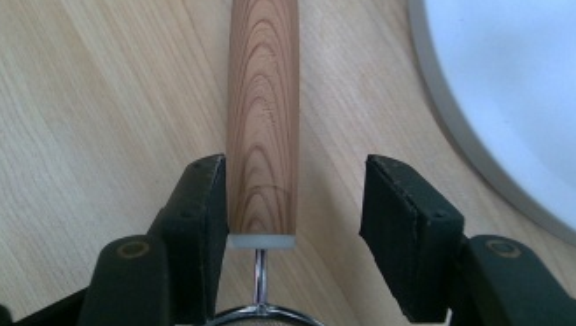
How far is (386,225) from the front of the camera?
0.289 ft

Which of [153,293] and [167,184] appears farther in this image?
[167,184]

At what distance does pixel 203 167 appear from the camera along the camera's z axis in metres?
0.094

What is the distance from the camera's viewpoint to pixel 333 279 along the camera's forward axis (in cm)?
13.4

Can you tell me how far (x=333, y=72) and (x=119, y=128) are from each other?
0.081 m

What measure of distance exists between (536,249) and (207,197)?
12.3 centimetres

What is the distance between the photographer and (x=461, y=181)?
0.138m

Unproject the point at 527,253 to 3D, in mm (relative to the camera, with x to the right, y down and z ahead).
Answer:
(42, 16, 68)

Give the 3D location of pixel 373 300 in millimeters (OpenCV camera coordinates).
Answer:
(30, 48, 134)

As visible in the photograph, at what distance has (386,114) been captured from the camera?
14.0 centimetres

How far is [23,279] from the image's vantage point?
131mm

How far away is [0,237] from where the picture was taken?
0.432 feet

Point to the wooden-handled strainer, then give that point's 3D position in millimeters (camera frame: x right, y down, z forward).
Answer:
(263, 95), at (-8, -22, 122)

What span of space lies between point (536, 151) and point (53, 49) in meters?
0.175

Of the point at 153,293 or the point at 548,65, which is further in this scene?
the point at 548,65

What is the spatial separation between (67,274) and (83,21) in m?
0.093

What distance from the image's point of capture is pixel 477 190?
0.138 meters

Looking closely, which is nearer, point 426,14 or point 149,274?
point 149,274
